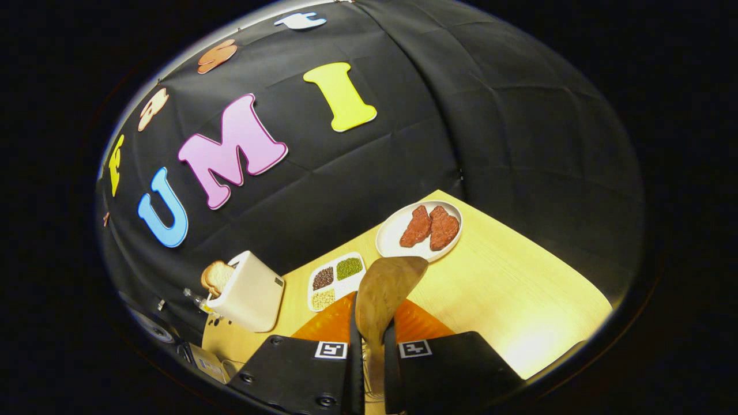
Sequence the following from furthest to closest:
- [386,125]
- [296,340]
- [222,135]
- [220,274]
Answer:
[386,125] → [222,135] → [220,274] → [296,340]

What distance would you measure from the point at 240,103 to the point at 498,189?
3.398 feet

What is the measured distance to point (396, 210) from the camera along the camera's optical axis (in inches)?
27.84

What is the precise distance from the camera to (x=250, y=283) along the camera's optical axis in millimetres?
356

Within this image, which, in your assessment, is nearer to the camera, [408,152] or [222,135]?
[222,135]

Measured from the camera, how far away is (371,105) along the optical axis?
1.807ft

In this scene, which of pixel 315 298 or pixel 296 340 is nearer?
pixel 296 340

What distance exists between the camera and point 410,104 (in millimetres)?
589

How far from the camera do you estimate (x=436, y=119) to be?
2.109ft

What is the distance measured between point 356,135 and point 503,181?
0.597 meters

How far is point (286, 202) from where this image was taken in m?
0.562

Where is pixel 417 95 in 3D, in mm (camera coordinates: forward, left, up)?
(584, -188, 521)

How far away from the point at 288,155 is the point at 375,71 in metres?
0.483

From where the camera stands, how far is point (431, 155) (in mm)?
687

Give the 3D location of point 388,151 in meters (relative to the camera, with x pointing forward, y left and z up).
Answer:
(0.625, -0.068, 0.241)

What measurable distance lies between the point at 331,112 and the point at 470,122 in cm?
51.4

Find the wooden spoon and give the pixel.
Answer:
[383,294]

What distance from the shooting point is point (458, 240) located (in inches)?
13.43
